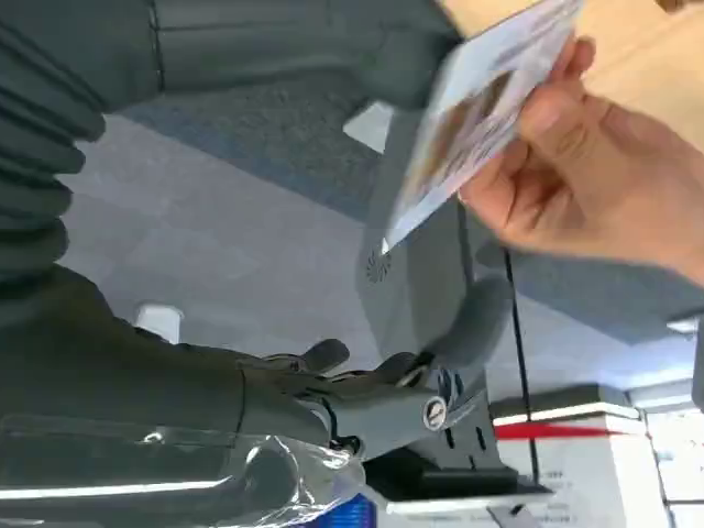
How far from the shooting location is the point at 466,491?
91.0 cm

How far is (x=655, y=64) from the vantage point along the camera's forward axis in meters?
0.336

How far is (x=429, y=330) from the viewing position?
1.055m

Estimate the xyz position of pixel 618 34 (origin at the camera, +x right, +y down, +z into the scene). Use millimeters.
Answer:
(185, -159, 316)

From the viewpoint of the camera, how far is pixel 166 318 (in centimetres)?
290.6

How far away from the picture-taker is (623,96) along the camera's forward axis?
0.362 meters

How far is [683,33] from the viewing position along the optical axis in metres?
0.313

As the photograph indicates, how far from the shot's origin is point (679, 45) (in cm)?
32.1

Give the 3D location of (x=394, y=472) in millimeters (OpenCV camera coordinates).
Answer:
(78, 383, 864)

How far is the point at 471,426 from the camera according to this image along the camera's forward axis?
100.4cm

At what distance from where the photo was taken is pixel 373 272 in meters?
1.177

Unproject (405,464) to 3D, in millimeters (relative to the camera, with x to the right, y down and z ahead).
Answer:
(100, 374, 877)
